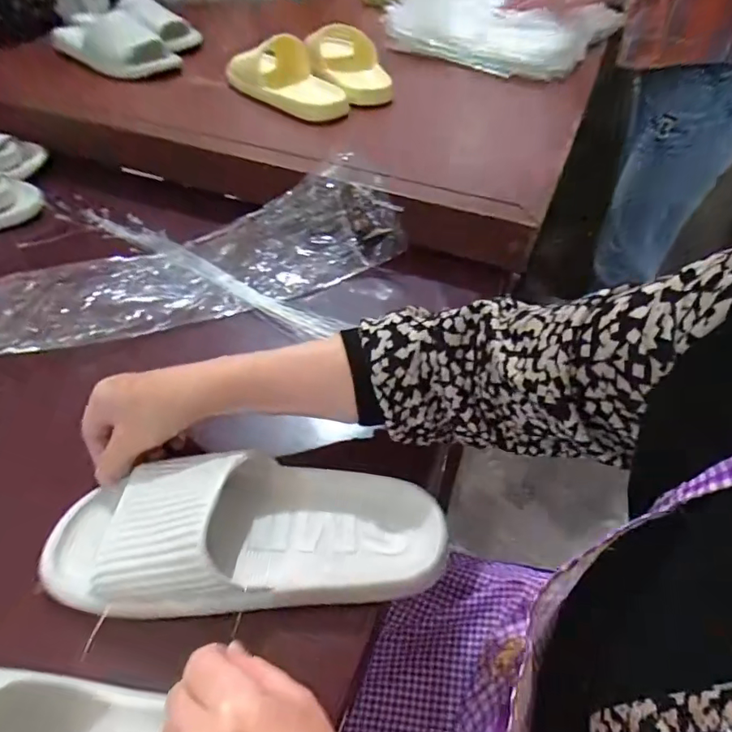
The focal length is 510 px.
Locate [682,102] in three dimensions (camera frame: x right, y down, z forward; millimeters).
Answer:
(576, -479, 924)

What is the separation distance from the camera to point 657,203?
3.602ft

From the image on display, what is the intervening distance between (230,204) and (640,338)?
576 mm

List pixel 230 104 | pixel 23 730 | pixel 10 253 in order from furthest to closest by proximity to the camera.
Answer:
1. pixel 230 104
2. pixel 10 253
3. pixel 23 730

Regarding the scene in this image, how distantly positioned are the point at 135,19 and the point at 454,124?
0.597 meters

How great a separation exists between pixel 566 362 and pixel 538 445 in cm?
10.3

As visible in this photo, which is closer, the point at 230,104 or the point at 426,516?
the point at 426,516

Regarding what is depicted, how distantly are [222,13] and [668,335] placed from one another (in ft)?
4.016

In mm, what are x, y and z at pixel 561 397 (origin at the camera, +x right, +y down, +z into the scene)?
(115, 18, 298)

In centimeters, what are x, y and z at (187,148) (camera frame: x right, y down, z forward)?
(-23.3, -28.4, 66.3)

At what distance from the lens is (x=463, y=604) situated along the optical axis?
0.539m

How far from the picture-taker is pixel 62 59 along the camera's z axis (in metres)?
0.826

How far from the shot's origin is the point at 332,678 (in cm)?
33.9

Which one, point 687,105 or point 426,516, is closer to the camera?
point 426,516

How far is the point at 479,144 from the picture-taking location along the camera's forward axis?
1.044 m

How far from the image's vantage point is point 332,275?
0.609 meters

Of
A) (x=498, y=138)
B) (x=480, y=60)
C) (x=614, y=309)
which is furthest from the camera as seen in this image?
(x=498, y=138)

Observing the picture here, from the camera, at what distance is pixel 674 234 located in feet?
3.882

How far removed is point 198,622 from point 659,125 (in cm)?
111.0

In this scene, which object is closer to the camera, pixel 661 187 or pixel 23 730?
pixel 23 730

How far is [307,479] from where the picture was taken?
15.87 inches

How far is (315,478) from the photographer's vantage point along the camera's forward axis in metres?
0.404

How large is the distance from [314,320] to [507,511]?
0.830 metres
